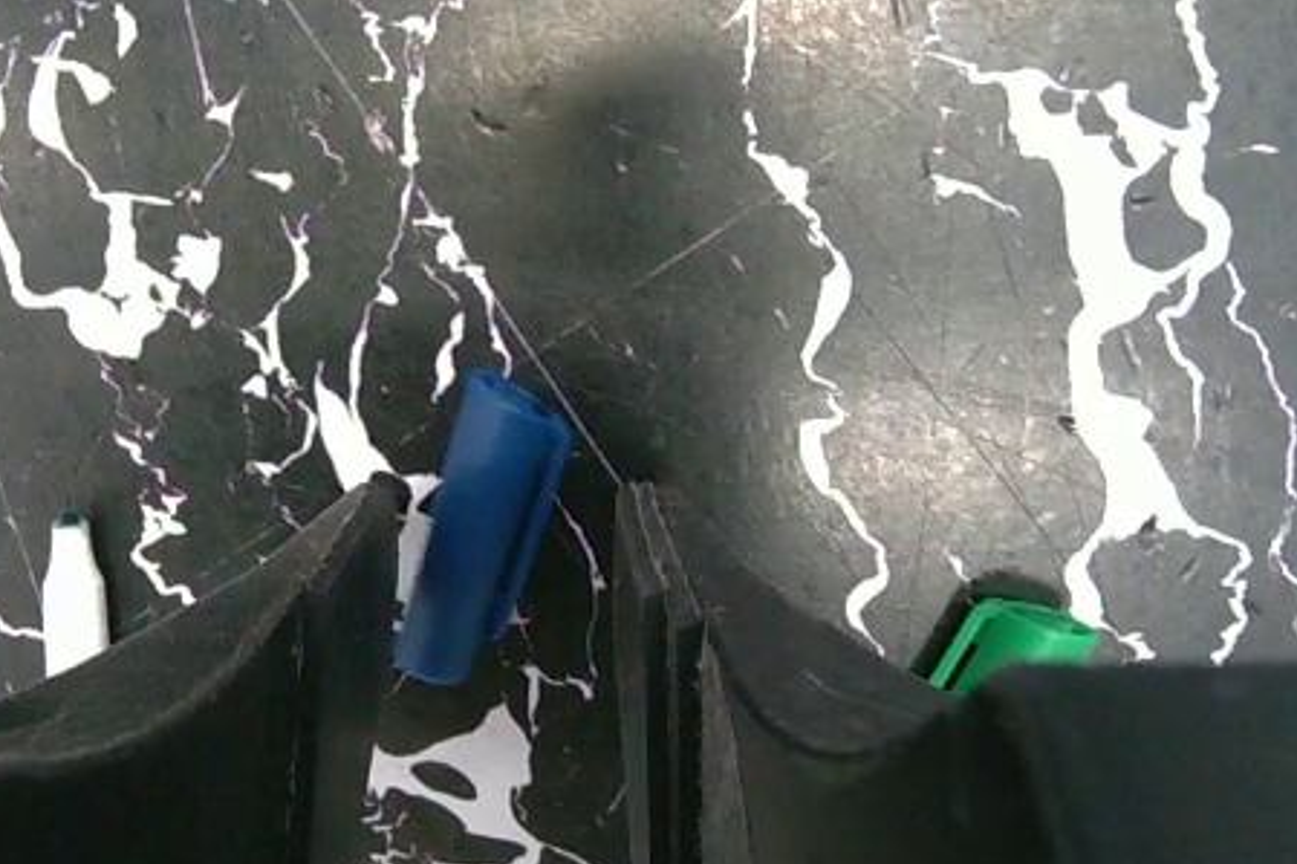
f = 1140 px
the blue pen cap at (509, 452) depth (from camera) - 143 millimetres
the blue pen cap at (509, 452) grip opening - 14 millimetres
longest extent of the blue pen cap at (509, 452) - 40 millimetres
